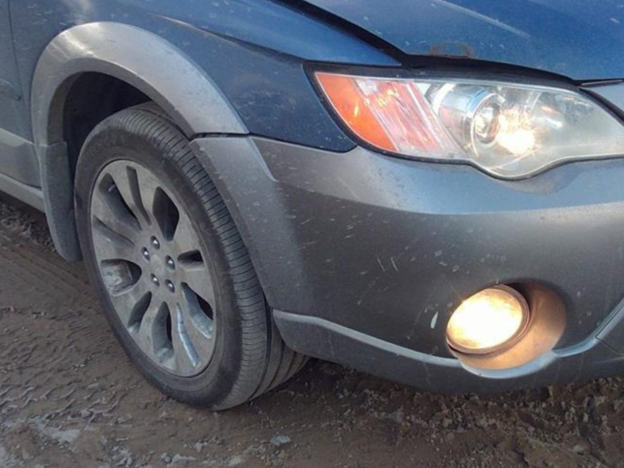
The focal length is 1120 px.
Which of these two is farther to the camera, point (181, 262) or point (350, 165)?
point (181, 262)

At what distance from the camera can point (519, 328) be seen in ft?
7.74

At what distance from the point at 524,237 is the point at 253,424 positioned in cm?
98

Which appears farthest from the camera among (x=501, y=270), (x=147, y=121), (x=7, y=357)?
(x=7, y=357)

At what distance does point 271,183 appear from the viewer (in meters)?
2.36

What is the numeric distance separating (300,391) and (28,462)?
70cm

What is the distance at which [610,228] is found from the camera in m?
2.23

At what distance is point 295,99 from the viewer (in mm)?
2307

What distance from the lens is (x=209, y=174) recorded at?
2492 mm

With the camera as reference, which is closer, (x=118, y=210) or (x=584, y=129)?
(x=584, y=129)

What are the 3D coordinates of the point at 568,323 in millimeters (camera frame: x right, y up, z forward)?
(521, -180, 2303)

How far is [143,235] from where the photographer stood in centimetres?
286

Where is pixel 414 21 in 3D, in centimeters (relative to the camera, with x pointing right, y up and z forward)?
(21, 44, 231)

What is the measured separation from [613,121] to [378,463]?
979 millimetres

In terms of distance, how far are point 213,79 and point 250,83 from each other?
0.37 feet

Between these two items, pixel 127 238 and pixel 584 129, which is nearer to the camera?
pixel 584 129

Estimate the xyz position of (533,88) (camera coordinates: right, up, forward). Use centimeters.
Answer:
(45, 30, 226)

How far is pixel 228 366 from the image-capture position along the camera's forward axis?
267 centimetres

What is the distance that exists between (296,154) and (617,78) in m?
0.68

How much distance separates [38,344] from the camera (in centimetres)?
329

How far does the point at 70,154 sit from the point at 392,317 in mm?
1173

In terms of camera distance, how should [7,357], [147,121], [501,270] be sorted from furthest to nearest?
[7,357]
[147,121]
[501,270]

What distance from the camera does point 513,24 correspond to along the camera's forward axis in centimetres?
231
